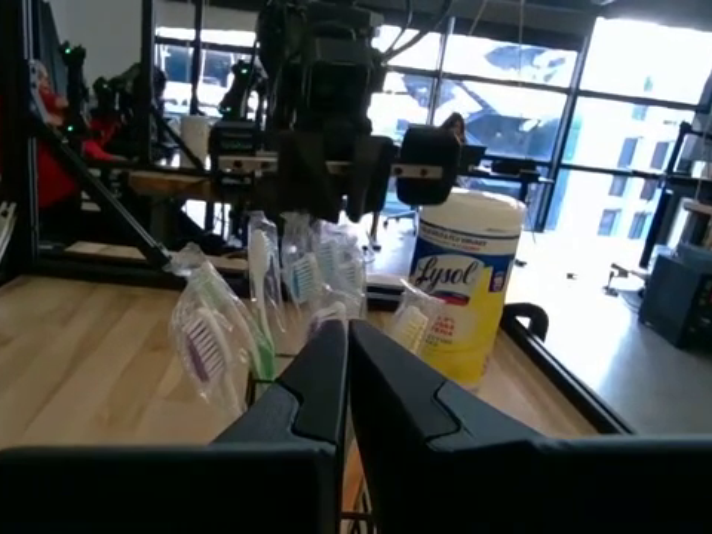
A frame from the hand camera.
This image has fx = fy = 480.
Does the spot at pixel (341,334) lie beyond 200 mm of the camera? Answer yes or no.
no
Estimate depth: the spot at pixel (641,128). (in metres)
roughly 4.606 m
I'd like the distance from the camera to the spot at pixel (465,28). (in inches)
roughly 170.0 in
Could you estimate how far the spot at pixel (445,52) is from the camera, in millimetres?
roughly 4376 mm
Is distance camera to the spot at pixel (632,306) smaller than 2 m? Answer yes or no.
no
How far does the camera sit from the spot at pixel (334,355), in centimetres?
roughly 8.7 cm
